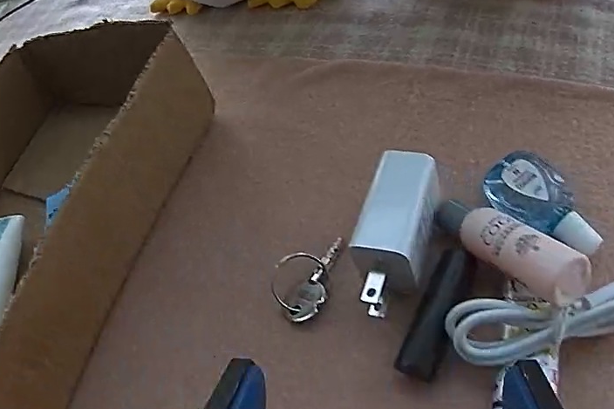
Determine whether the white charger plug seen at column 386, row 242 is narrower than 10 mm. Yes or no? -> No
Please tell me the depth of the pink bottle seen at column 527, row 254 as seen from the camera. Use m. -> 0.180 m
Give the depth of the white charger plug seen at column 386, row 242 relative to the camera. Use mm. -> 194 mm
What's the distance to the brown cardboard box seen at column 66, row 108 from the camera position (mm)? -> 334 mm
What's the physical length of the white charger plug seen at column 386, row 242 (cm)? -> 6.6 cm
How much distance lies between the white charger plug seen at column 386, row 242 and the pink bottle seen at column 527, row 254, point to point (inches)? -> 2.0 in
